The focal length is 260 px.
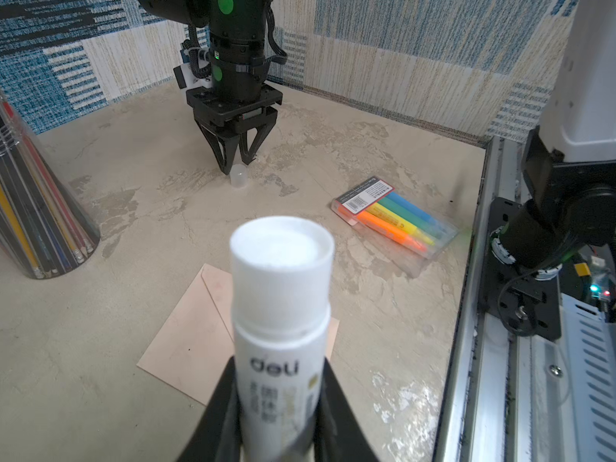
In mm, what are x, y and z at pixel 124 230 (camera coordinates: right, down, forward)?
(-237, 0, 309)

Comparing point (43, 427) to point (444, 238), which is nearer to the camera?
point (43, 427)

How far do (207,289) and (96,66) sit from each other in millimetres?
551

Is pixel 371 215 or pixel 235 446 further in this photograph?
pixel 371 215

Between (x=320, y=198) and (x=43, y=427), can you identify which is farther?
(x=320, y=198)

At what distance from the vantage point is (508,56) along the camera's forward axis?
48.3 cm

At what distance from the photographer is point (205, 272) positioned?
0.287 meters

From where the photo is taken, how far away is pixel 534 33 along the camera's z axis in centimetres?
45.3

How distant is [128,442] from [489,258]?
0.407 m

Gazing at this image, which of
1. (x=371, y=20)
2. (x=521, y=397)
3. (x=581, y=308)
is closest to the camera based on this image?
(x=521, y=397)

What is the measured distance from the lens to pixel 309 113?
555 millimetres

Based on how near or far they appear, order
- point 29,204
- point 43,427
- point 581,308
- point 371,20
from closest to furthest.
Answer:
1. point 43,427
2. point 29,204
3. point 581,308
4. point 371,20

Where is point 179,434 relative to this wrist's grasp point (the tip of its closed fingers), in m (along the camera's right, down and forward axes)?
(-0.089, 0.102, 0.103)

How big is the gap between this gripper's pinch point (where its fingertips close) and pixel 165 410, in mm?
178

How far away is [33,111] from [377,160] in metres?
0.646

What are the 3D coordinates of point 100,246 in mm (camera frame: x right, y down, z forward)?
(-255, 17, 290)

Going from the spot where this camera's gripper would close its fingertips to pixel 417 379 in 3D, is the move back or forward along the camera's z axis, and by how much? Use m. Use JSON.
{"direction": "forward", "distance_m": 0.157}

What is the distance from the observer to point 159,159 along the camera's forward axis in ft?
1.331

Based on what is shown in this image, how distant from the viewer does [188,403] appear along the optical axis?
0.210 m

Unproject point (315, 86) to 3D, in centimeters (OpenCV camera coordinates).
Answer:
(1.4, -35.7, 67.4)

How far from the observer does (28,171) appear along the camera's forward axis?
0.657 ft

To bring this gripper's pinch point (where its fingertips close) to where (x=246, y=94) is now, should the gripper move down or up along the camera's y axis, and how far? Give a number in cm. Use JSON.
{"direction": "up", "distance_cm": 18.9}

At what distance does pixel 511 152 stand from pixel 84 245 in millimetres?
702

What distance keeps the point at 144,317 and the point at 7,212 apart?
148 mm

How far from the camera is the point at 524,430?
0.793 ft

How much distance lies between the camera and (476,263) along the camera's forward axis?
34.8 centimetres

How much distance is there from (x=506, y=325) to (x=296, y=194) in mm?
279
